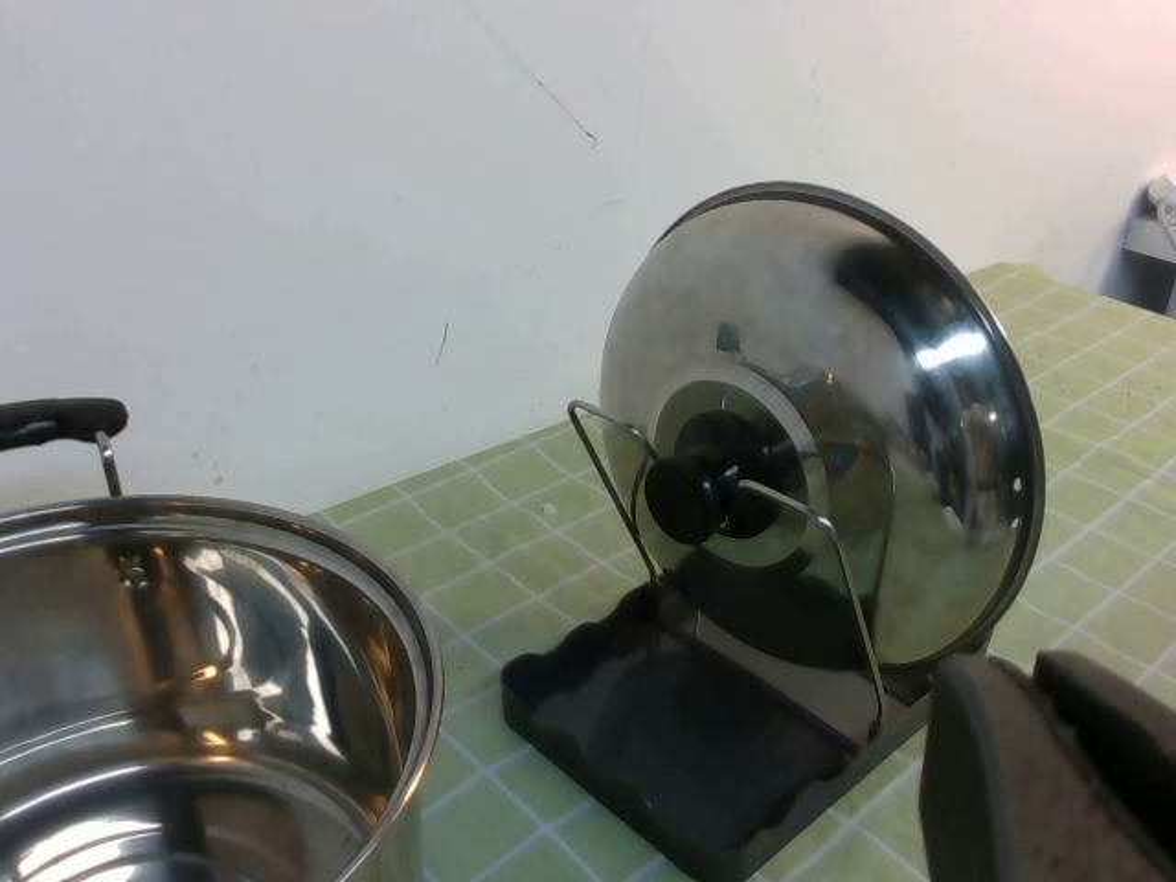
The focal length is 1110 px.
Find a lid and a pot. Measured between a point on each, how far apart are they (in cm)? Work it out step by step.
Lid: at (798, 348), depth ≈ 41.8 cm
Pot: at (223, 671), depth ≈ 45.9 cm
Offset across the image ≈ 26.3 cm
Depth offset = 45.9 − 41.8 = 4.1 cm
Distance = √(offset across the image² + depth offset²) = √(26.3² + 4.1²) = 26.6 cm
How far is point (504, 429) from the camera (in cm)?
70.8
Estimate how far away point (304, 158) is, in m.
0.534
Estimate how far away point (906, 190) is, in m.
0.849
